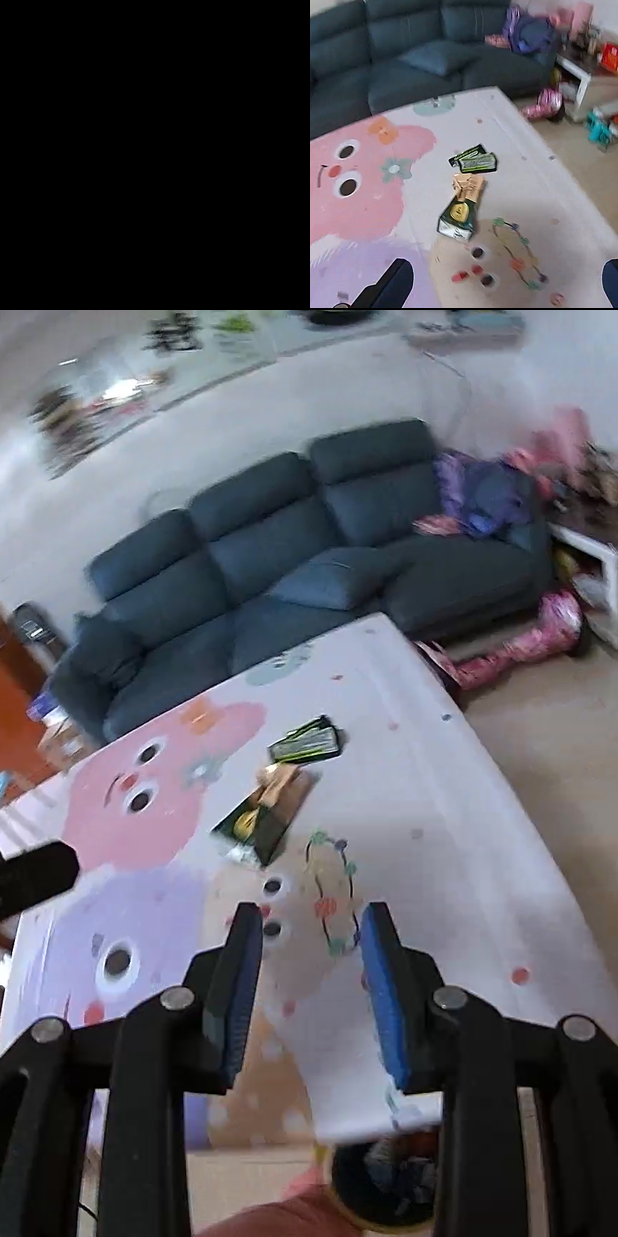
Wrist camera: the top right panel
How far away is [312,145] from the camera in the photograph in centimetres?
54.0

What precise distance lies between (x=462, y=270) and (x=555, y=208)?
0.633 ft

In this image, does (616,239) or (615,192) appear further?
(615,192)

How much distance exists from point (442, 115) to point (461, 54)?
0.914 m

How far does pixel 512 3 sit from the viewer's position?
5.725 feet

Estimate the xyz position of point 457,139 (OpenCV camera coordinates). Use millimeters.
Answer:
(-15, -30, 508)

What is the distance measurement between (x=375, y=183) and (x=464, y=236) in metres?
0.214

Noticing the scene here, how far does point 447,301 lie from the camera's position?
276mm

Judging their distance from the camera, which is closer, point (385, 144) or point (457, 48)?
point (385, 144)

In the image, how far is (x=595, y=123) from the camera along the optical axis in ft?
4.590

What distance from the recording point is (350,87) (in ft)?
4.434

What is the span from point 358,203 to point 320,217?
0.091 metres

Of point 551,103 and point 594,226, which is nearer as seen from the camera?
point 594,226

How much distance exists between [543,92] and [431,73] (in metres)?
0.795

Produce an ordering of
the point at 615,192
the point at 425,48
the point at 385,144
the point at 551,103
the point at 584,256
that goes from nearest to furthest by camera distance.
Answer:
the point at 584,256 → the point at 385,144 → the point at 615,192 → the point at 425,48 → the point at 551,103

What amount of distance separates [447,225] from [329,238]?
22.9cm

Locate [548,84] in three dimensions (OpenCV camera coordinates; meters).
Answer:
(0.608, -0.540, 1.626)

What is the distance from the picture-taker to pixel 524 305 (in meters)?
0.263

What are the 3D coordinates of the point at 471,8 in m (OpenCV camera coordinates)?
(0.000, -1.163, 1.599)

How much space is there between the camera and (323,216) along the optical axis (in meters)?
0.384

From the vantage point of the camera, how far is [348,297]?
10.95 inches

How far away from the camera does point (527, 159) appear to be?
0.461 metres

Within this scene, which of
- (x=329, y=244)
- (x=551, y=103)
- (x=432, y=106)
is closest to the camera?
(x=329, y=244)
